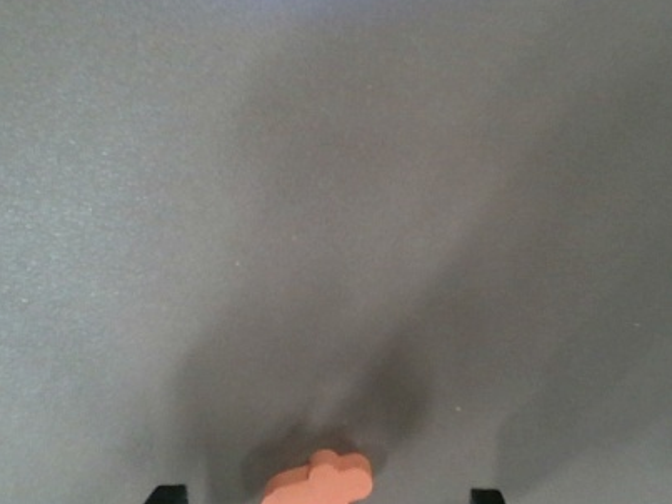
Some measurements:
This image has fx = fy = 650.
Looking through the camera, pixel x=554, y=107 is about 5.9 inches away.
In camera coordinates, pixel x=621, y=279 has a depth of 6.1 inches.
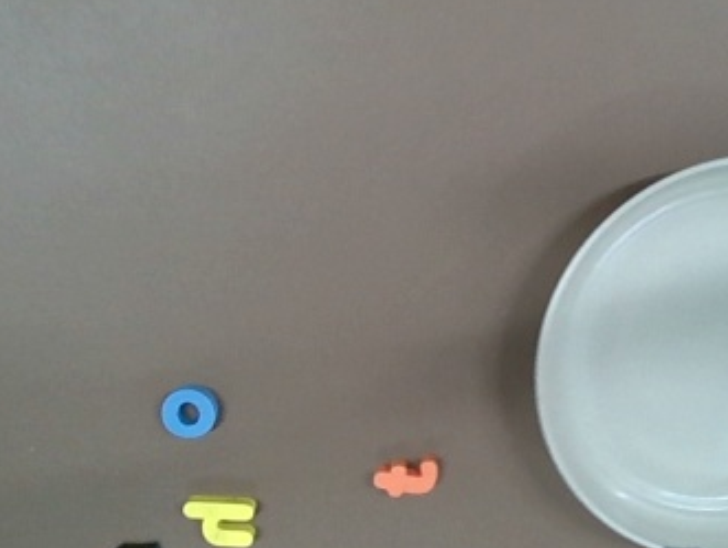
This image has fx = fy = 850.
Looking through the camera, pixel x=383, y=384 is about 16.3 inches away.
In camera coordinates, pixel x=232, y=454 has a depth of 16.8 inches.
